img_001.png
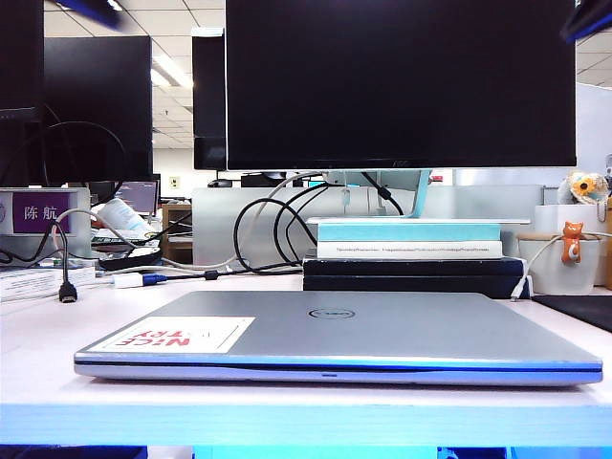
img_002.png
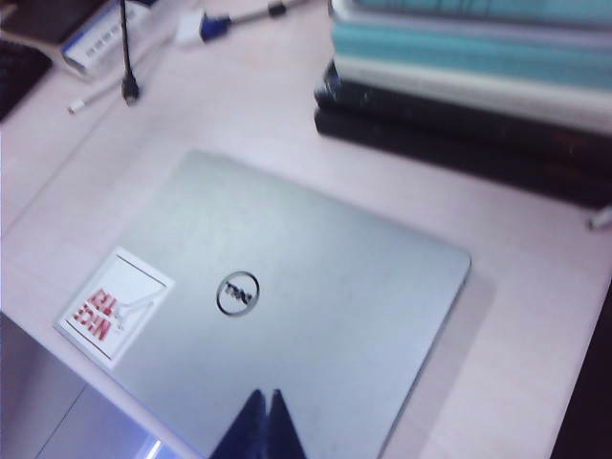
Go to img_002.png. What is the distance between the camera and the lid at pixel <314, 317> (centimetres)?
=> 35.2
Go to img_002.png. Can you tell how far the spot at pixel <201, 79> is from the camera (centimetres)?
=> 57.6
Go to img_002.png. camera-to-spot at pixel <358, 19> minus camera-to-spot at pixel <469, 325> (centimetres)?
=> 5.1
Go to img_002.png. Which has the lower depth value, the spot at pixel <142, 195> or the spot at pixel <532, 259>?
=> spot at pixel <532, 259>
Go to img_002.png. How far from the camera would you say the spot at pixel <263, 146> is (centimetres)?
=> 48.3
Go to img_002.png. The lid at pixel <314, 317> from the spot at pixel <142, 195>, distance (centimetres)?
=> 27.0
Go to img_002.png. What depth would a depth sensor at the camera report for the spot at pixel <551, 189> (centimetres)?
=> 35.2
